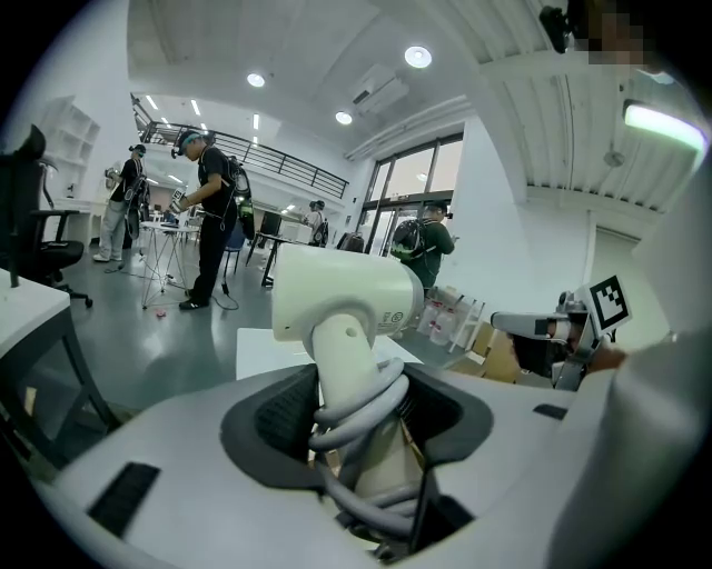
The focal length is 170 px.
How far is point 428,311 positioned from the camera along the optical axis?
230.5 cm

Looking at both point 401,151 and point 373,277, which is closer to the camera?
point 373,277

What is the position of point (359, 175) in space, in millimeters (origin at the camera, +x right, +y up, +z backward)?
(141, 3973, -5438)

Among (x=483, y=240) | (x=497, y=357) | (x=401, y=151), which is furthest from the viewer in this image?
(x=401, y=151)

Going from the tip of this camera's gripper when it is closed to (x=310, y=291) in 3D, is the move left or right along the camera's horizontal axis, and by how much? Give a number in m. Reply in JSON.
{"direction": "left", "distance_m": 0.035}

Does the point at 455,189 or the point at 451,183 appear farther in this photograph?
the point at 451,183

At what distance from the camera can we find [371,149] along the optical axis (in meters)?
4.79

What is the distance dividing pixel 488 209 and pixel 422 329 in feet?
7.25

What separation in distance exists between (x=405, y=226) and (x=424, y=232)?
0.628ft

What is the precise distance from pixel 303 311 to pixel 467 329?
258.8cm

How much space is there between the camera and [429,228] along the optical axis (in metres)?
1.50

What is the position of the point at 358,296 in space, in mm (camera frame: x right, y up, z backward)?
(2, -8, -108)

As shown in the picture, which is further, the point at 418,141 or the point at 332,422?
the point at 418,141

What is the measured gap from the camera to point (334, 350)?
0.09 m

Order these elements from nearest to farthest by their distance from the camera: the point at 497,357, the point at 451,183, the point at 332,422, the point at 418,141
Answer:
the point at 332,422 < the point at 497,357 < the point at 451,183 < the point at 418,141

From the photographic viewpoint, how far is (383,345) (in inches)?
26.26

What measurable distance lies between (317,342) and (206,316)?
1.58m

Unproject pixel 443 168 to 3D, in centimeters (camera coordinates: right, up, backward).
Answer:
(204.1, 272.8, -320.7)

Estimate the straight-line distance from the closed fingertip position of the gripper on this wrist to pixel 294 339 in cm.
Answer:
5.2

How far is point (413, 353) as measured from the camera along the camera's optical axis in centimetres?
169.1

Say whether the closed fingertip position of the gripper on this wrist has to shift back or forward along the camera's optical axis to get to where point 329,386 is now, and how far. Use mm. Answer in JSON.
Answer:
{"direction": "back", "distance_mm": 27}

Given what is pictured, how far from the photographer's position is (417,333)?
2296 millimetres

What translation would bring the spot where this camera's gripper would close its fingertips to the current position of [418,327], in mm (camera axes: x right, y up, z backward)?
(944, -595, -2306)

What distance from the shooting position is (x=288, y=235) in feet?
7.43

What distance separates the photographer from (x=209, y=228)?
1054 millimetres

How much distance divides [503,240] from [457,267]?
2.719 ft

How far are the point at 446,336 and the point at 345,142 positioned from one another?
688.2 cm
